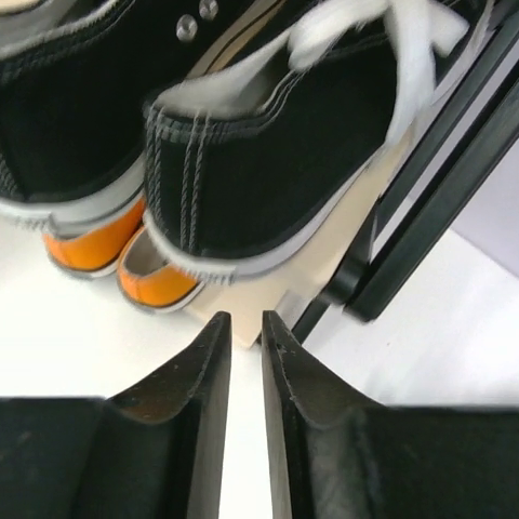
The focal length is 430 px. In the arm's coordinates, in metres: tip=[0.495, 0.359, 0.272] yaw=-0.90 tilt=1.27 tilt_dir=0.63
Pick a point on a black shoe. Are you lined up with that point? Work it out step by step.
Black shoe: at (260, 143)
Where the gripper would land if lowered straight down: (209, 391)
Gap right in the image ≈ -0.003 m
Gap up in the image ≈ 0.042 m
Image right, in the arm's axes = (cos(yaw), sin(yaw)) = (cos(-0.90), sin(-0.90)) = (0.622, -0.783)
Image up, in the arm's axes = (-sin(yaw), cos(yaw)) = (0.783, 0.622)
Move = gap right * image right + gap up * image up = -0.003 * (0.622, -0.783) + 0.042 * (0.783, 0.622) = (0.031, 0.028) m
Goal = tip + move = (0.495, 0.359) + (0.031, 0.028) = (0.526, 0.387) m
Length of the move = sqrt(0.031^2 + 0.028^2) = 0.042 m
Lined up (within 0.02 m)? 0.042 >= 0.02, so no
